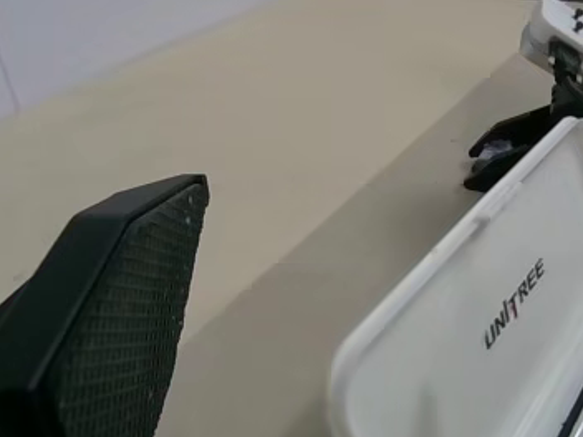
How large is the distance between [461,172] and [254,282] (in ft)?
0.542

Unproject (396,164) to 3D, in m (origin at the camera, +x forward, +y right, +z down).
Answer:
(0.464, 0.077, -0.039)

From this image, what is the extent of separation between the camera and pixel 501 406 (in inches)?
9.23

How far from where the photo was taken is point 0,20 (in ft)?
1.991

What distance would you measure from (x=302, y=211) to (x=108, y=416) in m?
0.359

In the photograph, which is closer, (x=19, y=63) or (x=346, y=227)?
(x=346, y=227)

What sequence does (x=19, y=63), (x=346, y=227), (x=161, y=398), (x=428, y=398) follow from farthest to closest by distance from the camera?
(x=19, y=63) → (x=346, y=227) → (x=428, y=398) → (x=161, y=398)

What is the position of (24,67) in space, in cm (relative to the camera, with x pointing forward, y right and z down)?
(63.7, -24.9, -14.4)

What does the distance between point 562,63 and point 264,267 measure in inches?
7.99

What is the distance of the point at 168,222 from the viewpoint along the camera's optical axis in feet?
0.293

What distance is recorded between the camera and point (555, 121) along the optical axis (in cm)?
35.6

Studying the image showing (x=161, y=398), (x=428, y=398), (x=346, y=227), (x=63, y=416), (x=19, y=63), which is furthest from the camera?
(x=19, y=63)

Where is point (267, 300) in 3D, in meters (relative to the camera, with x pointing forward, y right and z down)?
(0.359, -0.011, 0.043)

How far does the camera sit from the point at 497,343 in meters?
0.237

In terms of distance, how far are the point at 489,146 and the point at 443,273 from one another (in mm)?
244

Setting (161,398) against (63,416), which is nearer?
(63,416)

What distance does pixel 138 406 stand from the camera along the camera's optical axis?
79 millimetres

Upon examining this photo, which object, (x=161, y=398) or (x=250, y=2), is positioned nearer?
(x=161, y=398)

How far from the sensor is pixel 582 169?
282 mm

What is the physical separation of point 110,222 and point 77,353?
0.058 ft

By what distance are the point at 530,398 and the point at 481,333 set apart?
41mm

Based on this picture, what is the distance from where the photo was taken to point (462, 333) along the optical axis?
223 mm

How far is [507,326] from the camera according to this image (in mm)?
241
